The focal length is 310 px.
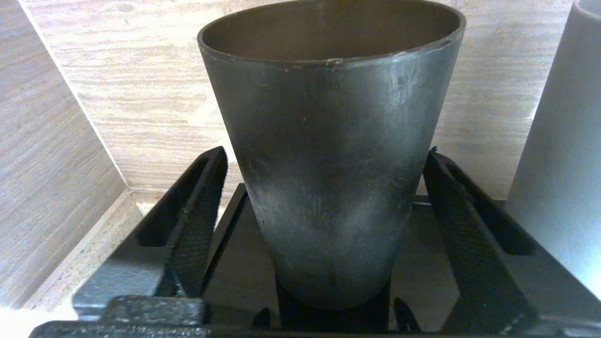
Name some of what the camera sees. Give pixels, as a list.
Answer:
- black cup (328, 155)

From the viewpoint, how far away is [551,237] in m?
0.111

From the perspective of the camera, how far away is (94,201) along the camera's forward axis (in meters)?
0.223

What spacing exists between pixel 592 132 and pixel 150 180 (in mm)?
259

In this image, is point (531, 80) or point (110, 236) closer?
point (531, 80)

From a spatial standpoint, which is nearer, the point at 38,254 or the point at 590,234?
the point at 590,234

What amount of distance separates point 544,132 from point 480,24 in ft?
0.234

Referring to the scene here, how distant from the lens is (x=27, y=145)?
0.179 metres

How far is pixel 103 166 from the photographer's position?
229mm

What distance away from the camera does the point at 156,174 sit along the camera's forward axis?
9.47 inches

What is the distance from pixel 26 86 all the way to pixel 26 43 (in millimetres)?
25

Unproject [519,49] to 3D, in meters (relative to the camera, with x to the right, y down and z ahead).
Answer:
(0.107, -0.061, 0.147)

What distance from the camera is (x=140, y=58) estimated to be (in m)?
0.183

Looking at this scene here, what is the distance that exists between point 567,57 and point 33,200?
0.263 metres

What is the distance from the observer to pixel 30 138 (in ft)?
0.592

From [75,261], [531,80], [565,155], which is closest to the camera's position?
[565,155]

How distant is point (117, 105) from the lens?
20.6 centimetres

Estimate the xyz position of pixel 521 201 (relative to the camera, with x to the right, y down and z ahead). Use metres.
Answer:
(0.088, 0.011, 0.119)
